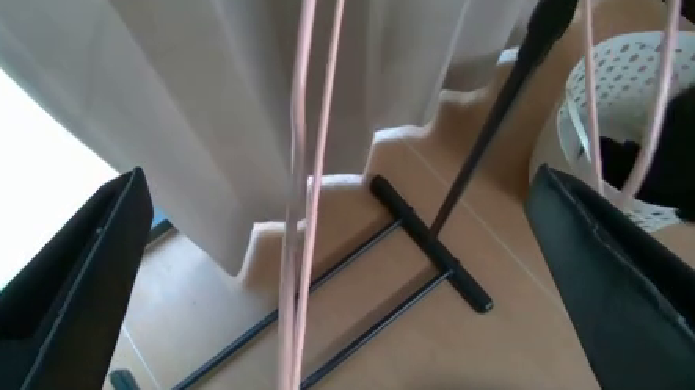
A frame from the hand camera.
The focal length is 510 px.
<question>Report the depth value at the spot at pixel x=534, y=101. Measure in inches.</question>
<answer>54.9</answer>
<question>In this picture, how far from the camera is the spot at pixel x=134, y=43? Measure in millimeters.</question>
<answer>525</answer>
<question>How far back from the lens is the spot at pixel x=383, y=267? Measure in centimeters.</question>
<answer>122.3</answer>
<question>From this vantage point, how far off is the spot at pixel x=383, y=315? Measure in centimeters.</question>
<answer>118.1</answer>
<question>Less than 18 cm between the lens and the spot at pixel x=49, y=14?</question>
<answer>No</answer>
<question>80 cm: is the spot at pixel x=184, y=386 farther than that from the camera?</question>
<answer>Yes</answer>
